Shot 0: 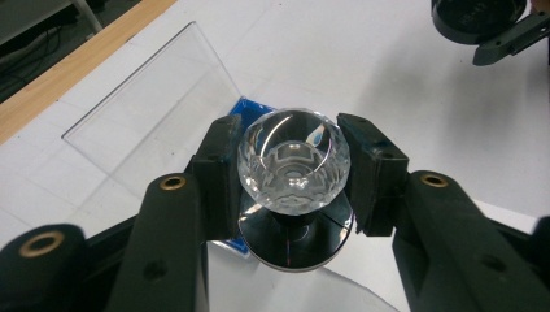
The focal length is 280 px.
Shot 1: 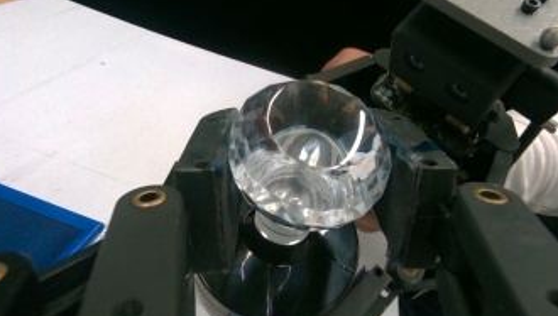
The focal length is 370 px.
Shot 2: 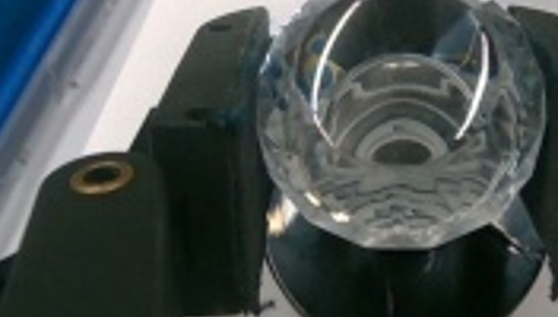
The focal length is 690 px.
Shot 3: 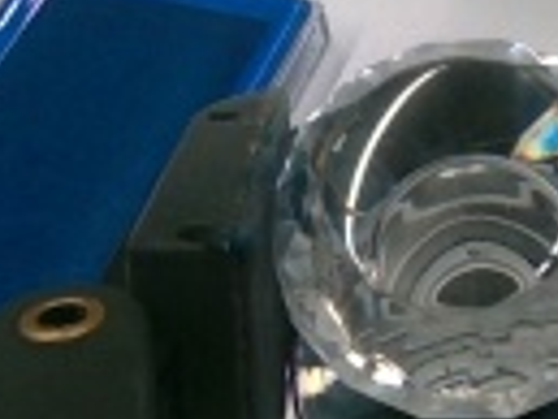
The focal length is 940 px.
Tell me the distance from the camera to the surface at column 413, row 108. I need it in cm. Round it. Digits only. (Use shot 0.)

28

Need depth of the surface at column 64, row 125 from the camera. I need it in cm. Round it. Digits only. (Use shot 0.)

31

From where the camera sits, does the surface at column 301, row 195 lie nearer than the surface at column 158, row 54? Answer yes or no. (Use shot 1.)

yes

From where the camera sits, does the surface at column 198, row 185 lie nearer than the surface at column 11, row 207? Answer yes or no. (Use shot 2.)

yes

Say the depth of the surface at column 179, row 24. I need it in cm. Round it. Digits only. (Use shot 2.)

21

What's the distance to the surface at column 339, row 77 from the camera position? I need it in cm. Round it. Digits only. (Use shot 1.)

16

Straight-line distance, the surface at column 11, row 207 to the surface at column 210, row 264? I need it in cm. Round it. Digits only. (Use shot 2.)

12

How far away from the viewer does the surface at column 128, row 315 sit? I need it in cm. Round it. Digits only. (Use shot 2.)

6

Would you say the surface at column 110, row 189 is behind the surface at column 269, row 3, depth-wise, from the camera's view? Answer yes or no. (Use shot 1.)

no

